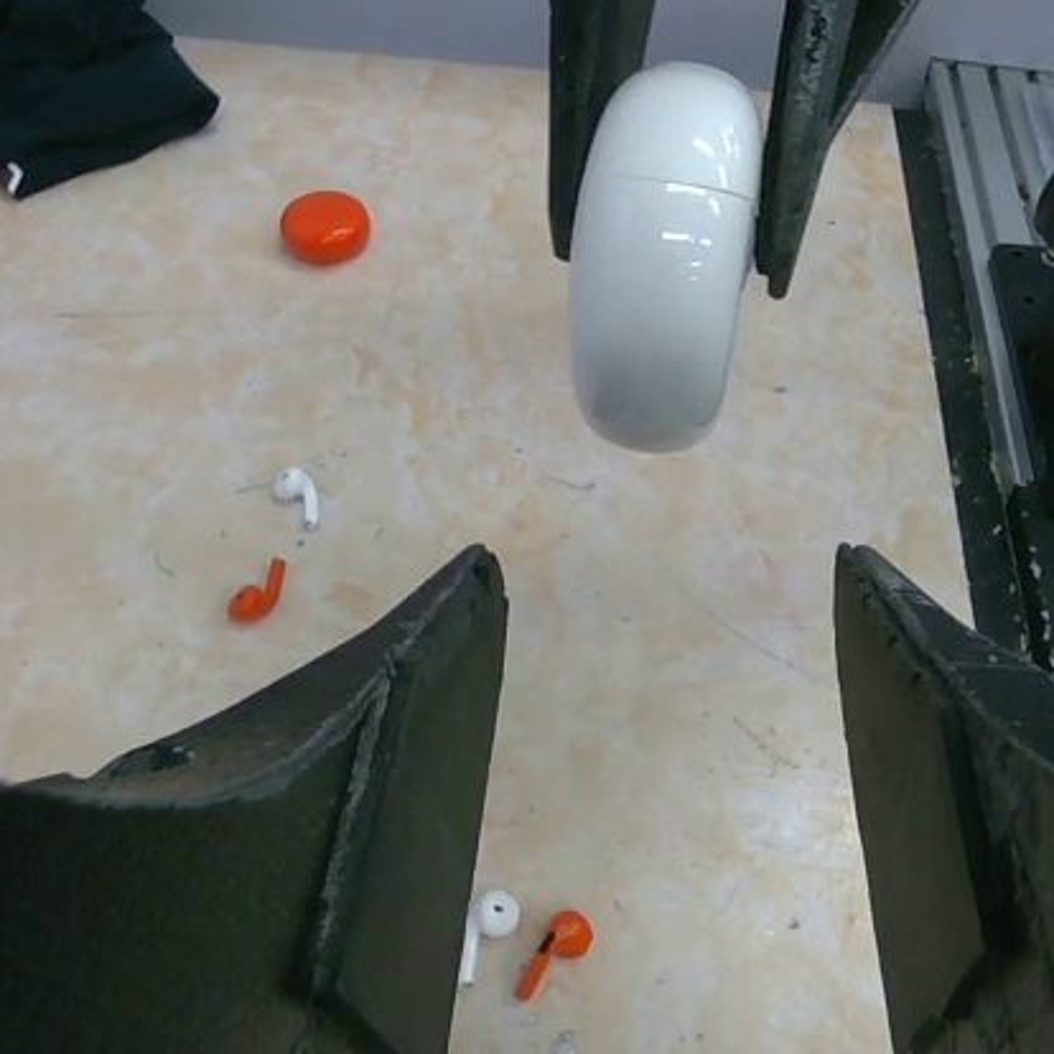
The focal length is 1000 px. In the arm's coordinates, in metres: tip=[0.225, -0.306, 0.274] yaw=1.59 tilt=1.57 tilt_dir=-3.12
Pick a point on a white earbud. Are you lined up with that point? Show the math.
White earbud: at (291, 482)
Going straight down, the gripper lands at: (671, 572)
Error right in the picture ≈ -0.172 m
Error up in the picture ≈ 0.196 m
Picture right, in the arm's axes = (cos(yaw), sin(yaw)) = (cos(1.59), sin(1.59)) = (-0.019, 1.000)
Picture up, in the arm's axes = (-sin(yaw), cos(yaw)) = (-1.000, -0.019)
Move = error right * picture right + error up * picture up = -0.172 * (-0.019, 1.000) + 0.196 * (-1.000, -0.019) = (-0.193, -0.176) m
Goal = tip + move = (0.225, -0.306) + (-0.193, -0.176) = (0.032, -0.482) m
Length of the move = sqrt((-0.193)^2 + (-0.176)^2) = 0.261 m
Lined up (within 0.02 m)? 0.261 >= 0.02, so no
